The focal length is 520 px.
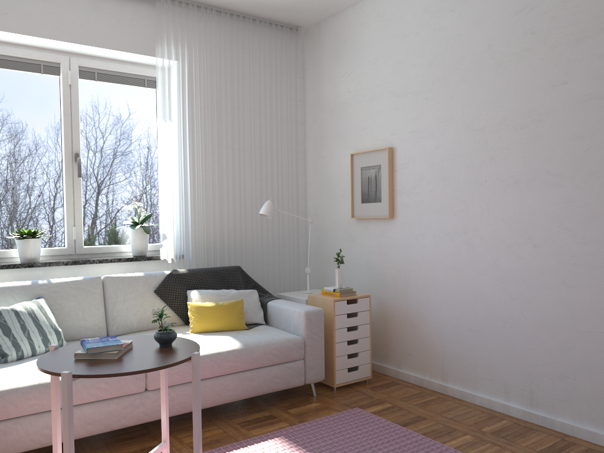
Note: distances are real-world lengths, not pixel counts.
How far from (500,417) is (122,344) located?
226 centimetres

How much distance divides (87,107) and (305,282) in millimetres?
2331

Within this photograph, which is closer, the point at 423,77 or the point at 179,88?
the point at 423,77

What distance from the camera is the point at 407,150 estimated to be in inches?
148

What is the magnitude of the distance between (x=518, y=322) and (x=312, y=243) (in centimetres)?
208

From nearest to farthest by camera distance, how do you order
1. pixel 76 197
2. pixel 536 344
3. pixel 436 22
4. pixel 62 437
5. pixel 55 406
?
pixel 55 406 < pixel 62 437 < pixel 536 344 < pixel 436 22 < pixel 76 197

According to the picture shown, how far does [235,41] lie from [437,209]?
7.03 ft

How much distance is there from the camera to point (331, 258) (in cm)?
453

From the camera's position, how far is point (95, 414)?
8.73 feet

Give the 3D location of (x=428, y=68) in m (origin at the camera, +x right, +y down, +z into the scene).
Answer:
(0.87, -1.15, 3.59)

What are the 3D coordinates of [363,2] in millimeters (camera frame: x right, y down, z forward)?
(483, -1831, 4100)

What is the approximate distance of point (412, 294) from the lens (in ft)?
12.4

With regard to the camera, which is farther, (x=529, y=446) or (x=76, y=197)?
(x=76, y=197)

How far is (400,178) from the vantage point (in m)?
3.84

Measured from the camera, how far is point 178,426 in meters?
3.05

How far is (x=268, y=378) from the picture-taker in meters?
3.26

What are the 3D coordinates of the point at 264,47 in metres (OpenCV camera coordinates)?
(-0.32, -1.59, 4.42)

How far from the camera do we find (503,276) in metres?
3.17

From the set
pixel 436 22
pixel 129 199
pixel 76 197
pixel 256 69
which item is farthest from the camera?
pixel 256 69

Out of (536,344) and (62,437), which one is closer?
(62,437)

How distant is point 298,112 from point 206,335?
2.32 meters

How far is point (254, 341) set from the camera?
128 inches

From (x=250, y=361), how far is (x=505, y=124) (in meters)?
2.10
